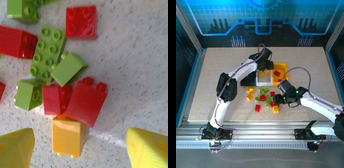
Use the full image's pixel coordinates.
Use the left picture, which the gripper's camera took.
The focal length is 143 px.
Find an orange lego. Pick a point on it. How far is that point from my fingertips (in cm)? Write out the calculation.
Where the fingertips would meet: at (79, 135), depth ≈ 9.3 cm
Orange lego: at (69, 135), depth ≈ 15.0 cm
Ahead = object depth - fingertip depth = 15.0 - 9.3 = 5.7 cm
Right of the fingertips ≈ -1.0 cm
Down from the fingertips ≈ 2.2 cm
Distance = √(ahead² + right² + down²) = √(5.7² + (-1.0)² + 2.2²) = 6.2 cm
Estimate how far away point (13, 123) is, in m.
0.204
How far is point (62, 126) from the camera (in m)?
0.151
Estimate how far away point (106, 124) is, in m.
0.171
